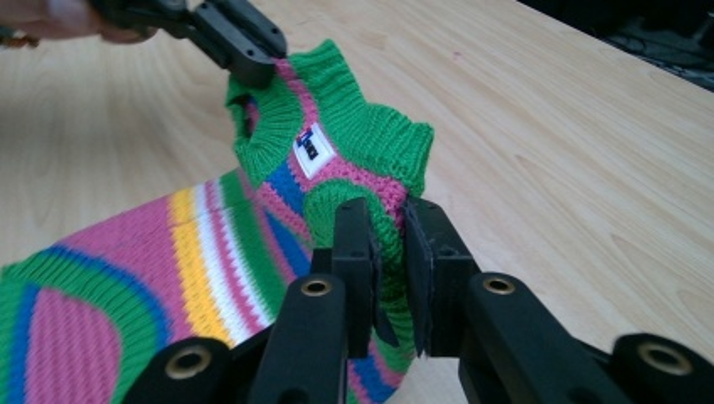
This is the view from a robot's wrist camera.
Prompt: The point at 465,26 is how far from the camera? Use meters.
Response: 0.376m

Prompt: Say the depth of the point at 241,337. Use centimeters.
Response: 17.3cm

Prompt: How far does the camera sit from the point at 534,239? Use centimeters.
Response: 21.0cm

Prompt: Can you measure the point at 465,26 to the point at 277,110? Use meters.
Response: 0.283m

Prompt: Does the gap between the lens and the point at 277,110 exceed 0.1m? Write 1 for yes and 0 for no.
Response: 1

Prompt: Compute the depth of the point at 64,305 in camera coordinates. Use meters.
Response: 0.189m

